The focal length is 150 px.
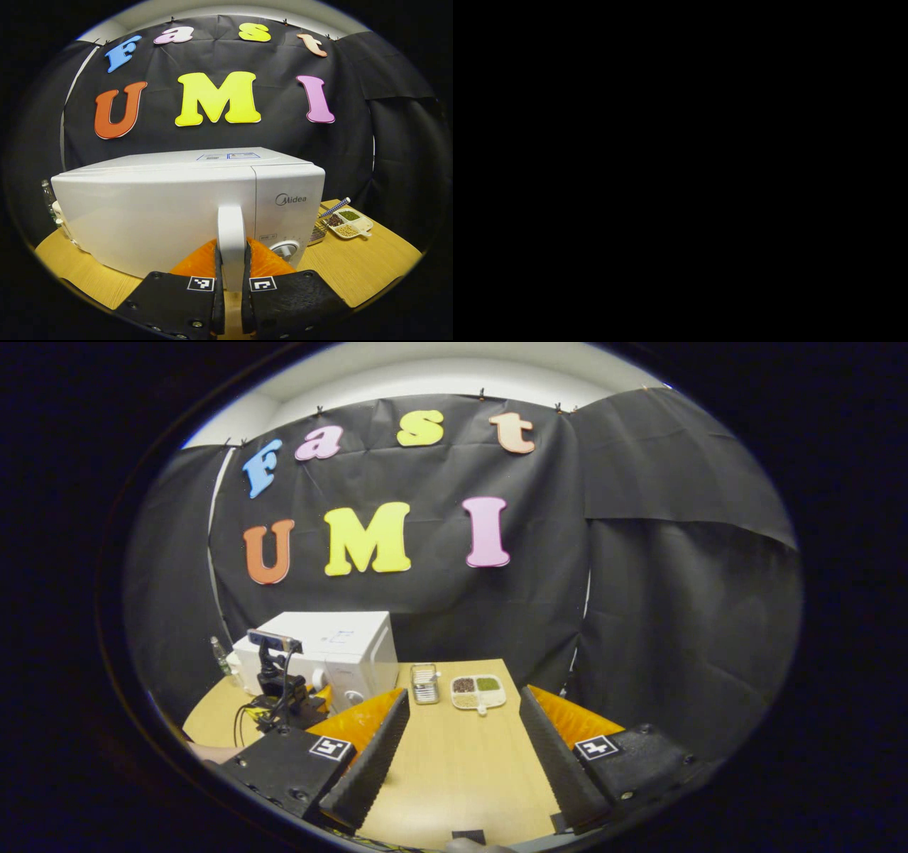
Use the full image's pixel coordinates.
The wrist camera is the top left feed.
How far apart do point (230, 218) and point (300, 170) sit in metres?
0.080

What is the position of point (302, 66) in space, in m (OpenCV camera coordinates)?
(0.374, -0.602, 0.519)

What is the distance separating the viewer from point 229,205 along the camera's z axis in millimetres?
127

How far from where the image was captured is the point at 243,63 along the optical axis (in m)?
0.539

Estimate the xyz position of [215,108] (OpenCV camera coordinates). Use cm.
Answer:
(-4.7, -28.0, 56.3)

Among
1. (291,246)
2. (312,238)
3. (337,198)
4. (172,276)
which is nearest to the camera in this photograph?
(172,276)

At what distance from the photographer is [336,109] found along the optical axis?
54.1 cm

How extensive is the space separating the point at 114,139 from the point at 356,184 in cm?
120.2

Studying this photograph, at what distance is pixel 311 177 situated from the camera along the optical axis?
122 millimetres

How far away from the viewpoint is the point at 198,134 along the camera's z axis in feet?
1.873

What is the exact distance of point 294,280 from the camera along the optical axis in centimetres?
5.9

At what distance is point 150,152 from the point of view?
555mm

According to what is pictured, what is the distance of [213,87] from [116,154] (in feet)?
1.735

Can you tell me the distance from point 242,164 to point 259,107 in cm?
53.0

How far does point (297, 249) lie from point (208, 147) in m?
0.509

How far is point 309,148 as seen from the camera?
594mm

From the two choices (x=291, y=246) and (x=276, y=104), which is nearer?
(x=291, y=246)

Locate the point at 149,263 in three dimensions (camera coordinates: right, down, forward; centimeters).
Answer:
(-10.8, 14.4, 14.9)

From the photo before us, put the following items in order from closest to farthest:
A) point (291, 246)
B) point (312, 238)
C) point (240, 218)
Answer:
1. point (240, 218)
2. point (291, 246)
3. point (312, 238)

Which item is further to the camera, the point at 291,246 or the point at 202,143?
the point at 202,143

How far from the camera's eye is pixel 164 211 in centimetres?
12.8

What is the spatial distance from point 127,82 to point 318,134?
0.946 m

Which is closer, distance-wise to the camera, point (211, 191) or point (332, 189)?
point (211, 191)
